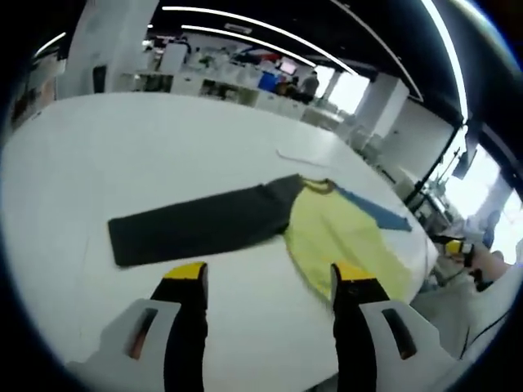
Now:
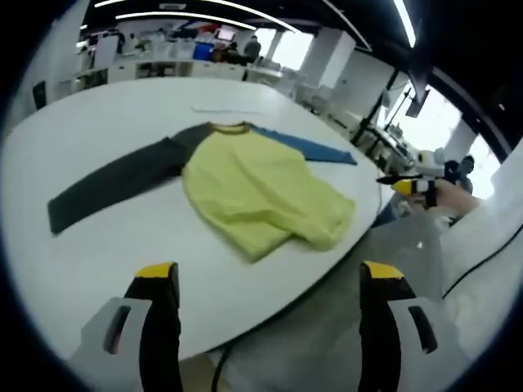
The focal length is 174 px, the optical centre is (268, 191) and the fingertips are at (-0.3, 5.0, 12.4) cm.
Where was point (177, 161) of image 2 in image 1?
[279, 218]
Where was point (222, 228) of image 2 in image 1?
[324, 295]
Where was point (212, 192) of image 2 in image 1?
[314, 258]
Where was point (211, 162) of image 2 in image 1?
[307, 222]
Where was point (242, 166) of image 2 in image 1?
[332, 230]
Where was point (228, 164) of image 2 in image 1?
[321, 227]
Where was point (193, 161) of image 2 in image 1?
[293, 220]
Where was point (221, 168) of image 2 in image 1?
[315, 231]
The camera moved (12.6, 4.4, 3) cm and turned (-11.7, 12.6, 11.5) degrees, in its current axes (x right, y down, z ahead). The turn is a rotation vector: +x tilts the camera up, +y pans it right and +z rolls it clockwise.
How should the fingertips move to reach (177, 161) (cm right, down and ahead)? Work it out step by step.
Same point in image 1: (279, 218)
Lens distortion: too large to triangulate
Depth ≈ 29.8 cm
Right of the camera ≈ -17.5 cm
Down from the camera ≈ -5.8 cm
Offset = (right, down, depth) - fingertips = (-17.5, -5.8, 29.8) - (-0.3, 5.0, 12.4) = (-17.2, -10.8, 17.4) cm
Would the fingertips close on that exact spot? no
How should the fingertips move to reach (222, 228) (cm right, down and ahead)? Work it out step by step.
Same point in image 1: (324, 295)
Lens distortion: too large to triangulate
Depth ≈ 23.9 cm
Right of the camera ≈ -6.6 cm
Down from the camera ≈ 5.3 cm
Offset = (right, down, depth) - fingertips = (-6.6, 5.3, 23.9) - (-0.3, 5.0, 12.4) = (-6.3, 0.3, 11.5) cm
Would the fingertips close on that exact spot? no
